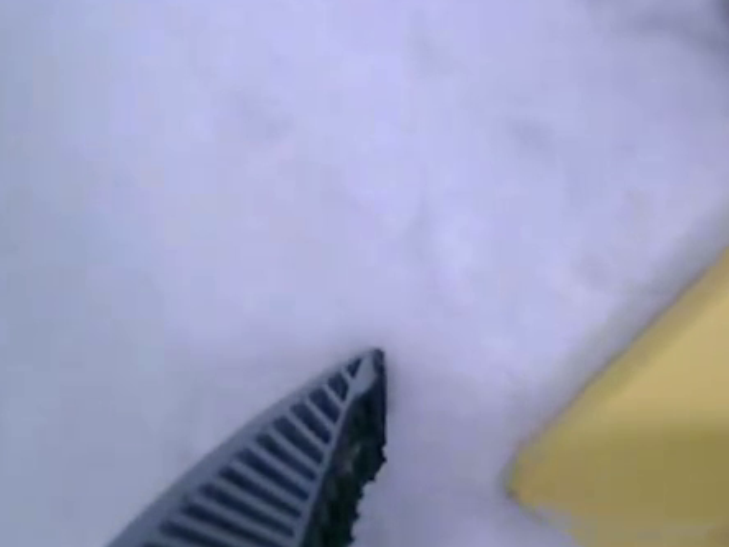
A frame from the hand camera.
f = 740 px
Input: Tell me the distance from the viewpoint to the yellow triangle at (723, 455). Answer in inches. Answer in a sentence.
Output: Judging by eye, the yellow triangle at (723, 455) is 4.4 inches from the camera.
Input: The spot at pixel (621, 523) is how far from the camera (inches)? Answer in a sentence.
Output: The spot at pixel (621, 523) is at a depth of 4.7 inches.
Input: Which one is closer to the lens, the spot at pixel (618, 59) or the spot at pixel (186, 316), in this image? Answer in a sentence.
Output: Between the spot at pixel (186, 316) and the spot at pixel (618, 59), the nearer to the camera turns out to be the spot at pixel (618, 59).
Input: Estimate the distance from the camera to the spot at pixel (288, 140). Answer in inches. Answer in a sentence.
Output: The photo places the spot at pixel (288, 140) at a depth of 4.5 inches.
Input: what is distance of the spot at pixel (490, 442) to the camera
Answer in inches. Answer in a sentence.
Output: Looking through the camera, the spot at pixel (490, 442) is about 4.8 inches away.
Input: distance between the yellow triangle at (723, 455) and the spot at pixel (270, 114) (inches)? Answer in a sentence.
Output: The vector from the yellow triangle at (723, 455) to the spot at pixel (270, 114) has a length of 3.4 inches.
